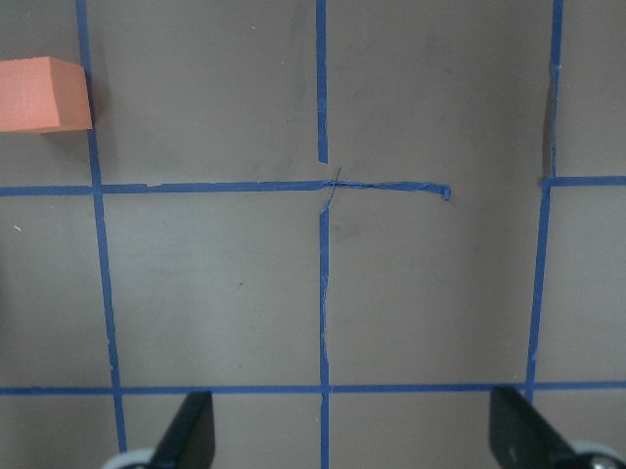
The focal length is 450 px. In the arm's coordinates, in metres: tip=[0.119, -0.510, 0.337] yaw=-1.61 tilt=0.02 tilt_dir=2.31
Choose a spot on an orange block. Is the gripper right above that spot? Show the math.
Orange block: at (42, 88)
Spot straight below the gripper: (330, 248)
Offset right in the image ~ -0.264 m
Offset up in the image ~ 0.168 m
Image right, in the arm's axes = (cos(yaw), sin(yaw)) = (cos(-1.61), sin(-1.61)) = (-0.039, -0.999)
Image up, in the arm's axes = (-sin(yaw), cos(yaw)) = (0.999, -0.039)
Move = offset right * image right + offset up * image up = -0.264 * (-0.039, -0.999) + 0.168 * (0.999, -0.039) = (0.178, 0.257) m
New position = tip + move = (0.119, -0.510) + (0.178, 0.257) = (0.297, -0.253) m
Distance to move = sqrt(0.178**2 + 0.257**2) = 0.313 m
Lined up (within 0.02 m)? 0.313 >= 0.02, so no
